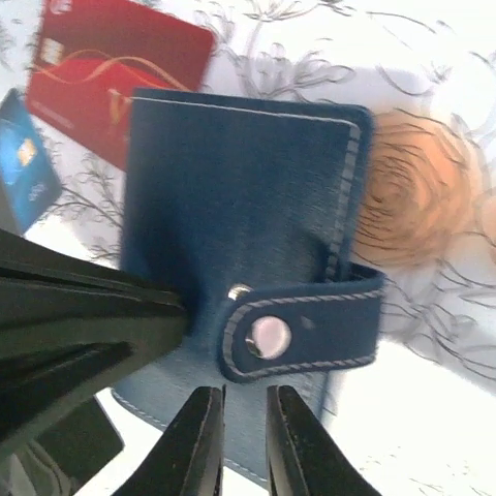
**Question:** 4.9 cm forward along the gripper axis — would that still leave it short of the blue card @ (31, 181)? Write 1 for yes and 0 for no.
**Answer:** 1

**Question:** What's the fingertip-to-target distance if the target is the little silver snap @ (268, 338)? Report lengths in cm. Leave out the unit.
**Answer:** 1.6

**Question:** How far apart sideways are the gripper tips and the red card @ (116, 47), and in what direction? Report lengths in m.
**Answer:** 0.049 to the left

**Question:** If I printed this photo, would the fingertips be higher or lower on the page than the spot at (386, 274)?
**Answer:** lower

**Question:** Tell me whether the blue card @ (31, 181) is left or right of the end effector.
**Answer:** left

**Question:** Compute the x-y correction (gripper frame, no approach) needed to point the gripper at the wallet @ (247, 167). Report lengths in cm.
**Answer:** 0.2 to the left; 4.3 up

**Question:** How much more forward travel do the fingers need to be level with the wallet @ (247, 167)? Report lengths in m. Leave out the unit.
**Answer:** 0.039

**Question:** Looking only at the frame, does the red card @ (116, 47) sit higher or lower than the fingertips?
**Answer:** higher

